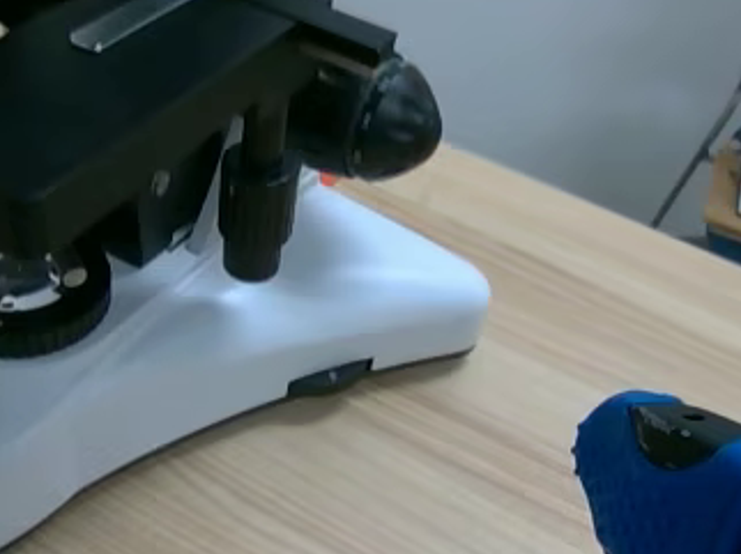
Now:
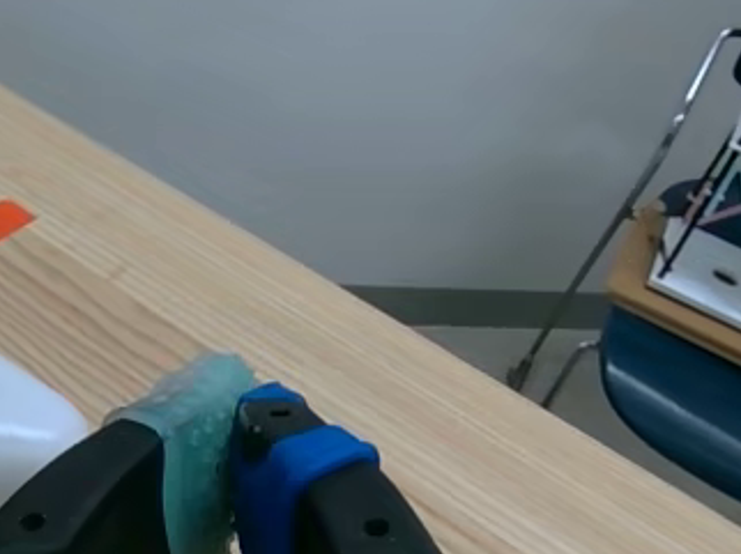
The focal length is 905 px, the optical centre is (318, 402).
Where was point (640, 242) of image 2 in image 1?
[724, 177]
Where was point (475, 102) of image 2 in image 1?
[558, 69]
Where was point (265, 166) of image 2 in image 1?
hidden
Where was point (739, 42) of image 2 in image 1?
out of view
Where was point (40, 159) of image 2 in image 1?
hidden
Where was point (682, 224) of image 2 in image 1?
out of view
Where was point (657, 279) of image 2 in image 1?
out of view
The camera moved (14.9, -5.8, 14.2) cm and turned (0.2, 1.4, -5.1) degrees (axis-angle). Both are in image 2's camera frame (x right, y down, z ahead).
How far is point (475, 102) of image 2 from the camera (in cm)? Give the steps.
Match in image 1: (558, 69)
Lens distortion: small
With the camera's turn undone = (558, 69) rotated by (-0.2, -1.4, 5.1) degrees = (562, 96)
Disparity in x = 562 - 475 = 87 px
Pixels from centre = 562 - 318 = 244 px
Depth = (focal length * move right - pixels from centre * move ahead) / disparity = (905 * 14.9 - 244 * 14.2) / 87 = (13484.5 - 3464.8) / 87 = 10019.7 / 87 = 115.2 cm
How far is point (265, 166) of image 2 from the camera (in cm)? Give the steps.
Match in image 1: hidden, so can't triangulate
Depth by eye ≈ 118.2 cm
